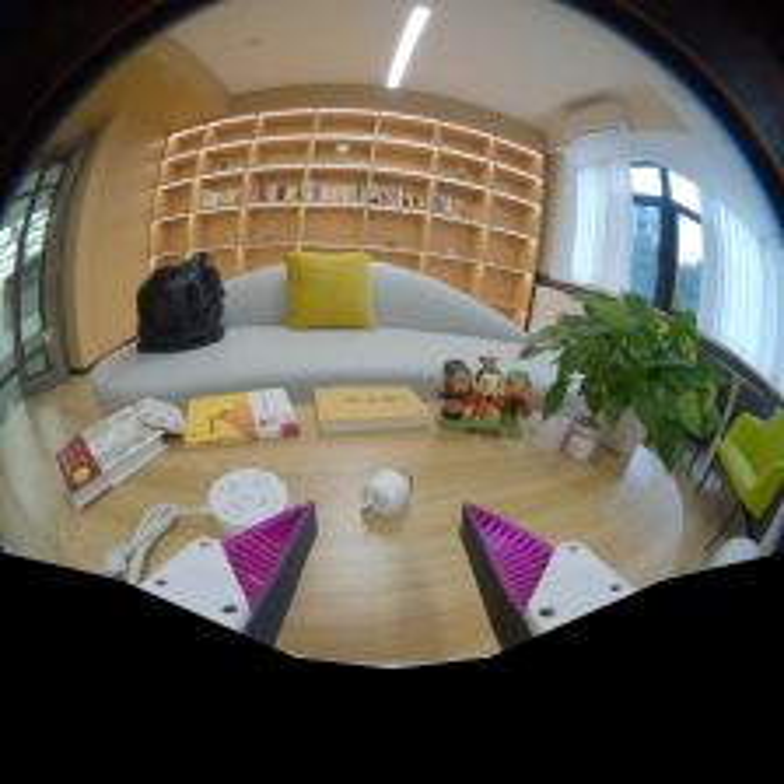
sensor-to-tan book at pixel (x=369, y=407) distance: 55 centimeters
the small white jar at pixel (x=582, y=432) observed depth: 48 centimeters
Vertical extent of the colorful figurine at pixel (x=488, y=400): 12 centimeters
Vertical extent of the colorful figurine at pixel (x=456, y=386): 11 centimeters
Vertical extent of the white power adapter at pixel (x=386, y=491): 5 centimeters
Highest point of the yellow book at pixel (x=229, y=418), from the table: 2 centimeters
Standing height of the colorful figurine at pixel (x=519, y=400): 10 centimeters
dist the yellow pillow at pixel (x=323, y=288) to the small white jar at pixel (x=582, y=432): 114 centimeters
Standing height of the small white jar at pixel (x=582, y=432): 7 centimeters
